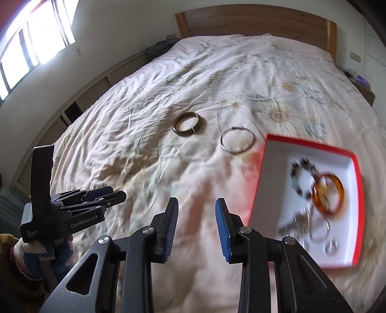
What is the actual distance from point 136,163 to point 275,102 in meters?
0.40

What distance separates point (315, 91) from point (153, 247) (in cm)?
62.6

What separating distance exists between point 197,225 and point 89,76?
5.399 feet

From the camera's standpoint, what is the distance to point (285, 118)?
30.3 centimetres

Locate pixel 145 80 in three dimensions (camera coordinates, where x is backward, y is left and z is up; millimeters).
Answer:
(-676, 275, 447)

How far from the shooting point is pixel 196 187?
254mm

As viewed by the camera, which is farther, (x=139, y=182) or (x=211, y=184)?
(x=139, y=182)

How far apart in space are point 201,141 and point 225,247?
0.858 feet

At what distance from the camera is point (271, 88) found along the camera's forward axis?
0.40m

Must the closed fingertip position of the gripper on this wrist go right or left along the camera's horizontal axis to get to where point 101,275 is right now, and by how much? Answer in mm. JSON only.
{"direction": "left", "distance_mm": 43}

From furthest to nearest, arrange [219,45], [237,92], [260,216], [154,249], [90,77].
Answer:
[90,77]
[219,45]
[237,92]
[260,216]
[154,249]

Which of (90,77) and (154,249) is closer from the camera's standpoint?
(154,249)

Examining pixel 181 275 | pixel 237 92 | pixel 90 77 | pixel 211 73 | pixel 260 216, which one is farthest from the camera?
pixel 90 77

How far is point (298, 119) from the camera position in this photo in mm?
290

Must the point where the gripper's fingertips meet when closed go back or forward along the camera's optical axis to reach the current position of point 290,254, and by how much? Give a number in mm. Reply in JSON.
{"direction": "back", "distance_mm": 75}

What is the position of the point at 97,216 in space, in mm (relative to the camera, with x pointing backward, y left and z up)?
(-139, 116, -61)

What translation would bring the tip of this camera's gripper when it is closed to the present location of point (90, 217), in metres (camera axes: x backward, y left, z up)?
(-0.001, 0.121, -0.025)

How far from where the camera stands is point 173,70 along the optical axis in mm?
668

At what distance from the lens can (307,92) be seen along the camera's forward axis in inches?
14.28

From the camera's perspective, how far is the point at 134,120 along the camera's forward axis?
0.41 metres

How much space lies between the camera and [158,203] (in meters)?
0.26

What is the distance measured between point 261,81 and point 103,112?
0.66 m

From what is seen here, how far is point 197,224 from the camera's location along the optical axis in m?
0.22

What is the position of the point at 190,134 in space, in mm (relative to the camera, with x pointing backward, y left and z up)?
(-337, 13, 69)

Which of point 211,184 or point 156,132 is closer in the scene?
point 211,184

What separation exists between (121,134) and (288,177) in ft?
1.40

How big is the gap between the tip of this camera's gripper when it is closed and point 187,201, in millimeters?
116
